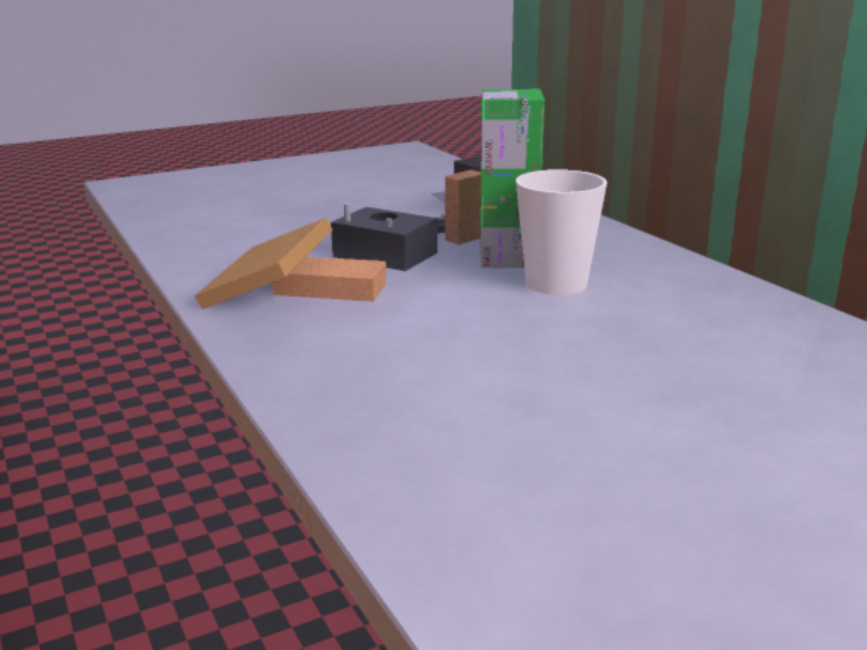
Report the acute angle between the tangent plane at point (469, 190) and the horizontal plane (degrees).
90
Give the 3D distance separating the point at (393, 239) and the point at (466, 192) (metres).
0.123
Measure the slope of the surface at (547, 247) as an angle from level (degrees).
83
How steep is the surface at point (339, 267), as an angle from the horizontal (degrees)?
0
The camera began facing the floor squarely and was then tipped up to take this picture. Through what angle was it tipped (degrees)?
66
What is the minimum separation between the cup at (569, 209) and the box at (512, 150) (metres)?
0.007
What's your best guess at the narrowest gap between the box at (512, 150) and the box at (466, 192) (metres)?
0.026
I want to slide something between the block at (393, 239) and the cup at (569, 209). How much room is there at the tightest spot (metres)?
0.121
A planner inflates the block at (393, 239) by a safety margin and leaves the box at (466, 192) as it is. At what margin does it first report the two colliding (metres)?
0.036
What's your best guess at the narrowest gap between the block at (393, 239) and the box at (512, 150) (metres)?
0.049
